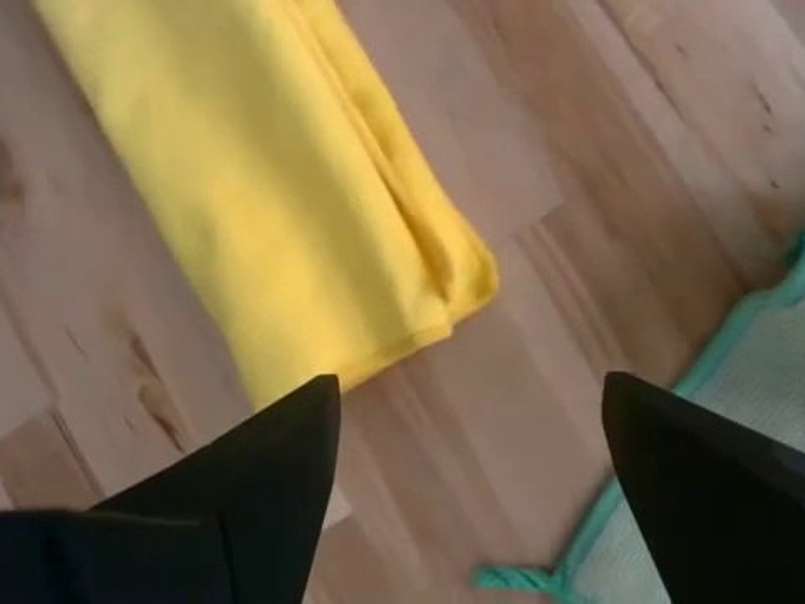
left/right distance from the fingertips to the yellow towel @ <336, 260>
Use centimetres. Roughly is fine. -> Estimate: 4 centimetres to the left.
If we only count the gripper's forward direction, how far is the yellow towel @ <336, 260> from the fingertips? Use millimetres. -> Around 87 millimetres to go.
